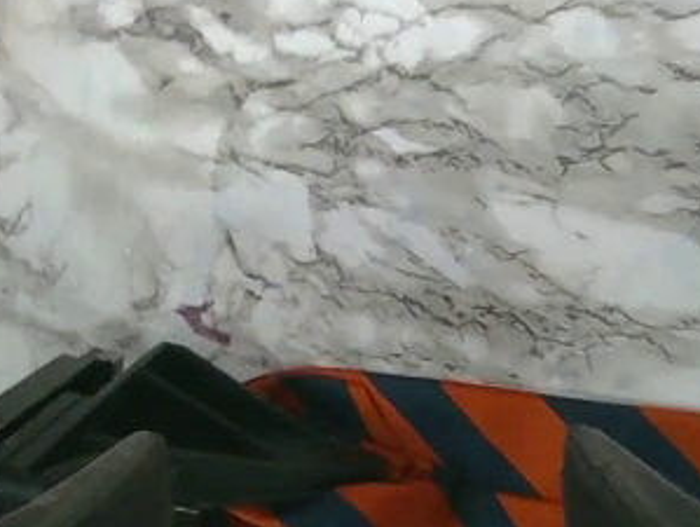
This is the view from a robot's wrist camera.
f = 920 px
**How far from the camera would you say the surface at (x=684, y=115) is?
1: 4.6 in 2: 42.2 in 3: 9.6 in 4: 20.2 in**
3

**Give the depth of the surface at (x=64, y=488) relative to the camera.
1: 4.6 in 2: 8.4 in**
1

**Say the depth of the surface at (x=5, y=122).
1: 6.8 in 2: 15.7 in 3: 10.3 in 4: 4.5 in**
2

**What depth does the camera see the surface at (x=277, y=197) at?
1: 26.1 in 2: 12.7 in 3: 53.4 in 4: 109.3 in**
2

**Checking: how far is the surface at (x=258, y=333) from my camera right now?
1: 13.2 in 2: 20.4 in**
1

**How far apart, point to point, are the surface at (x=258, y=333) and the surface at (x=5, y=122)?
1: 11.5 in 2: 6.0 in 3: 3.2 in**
2

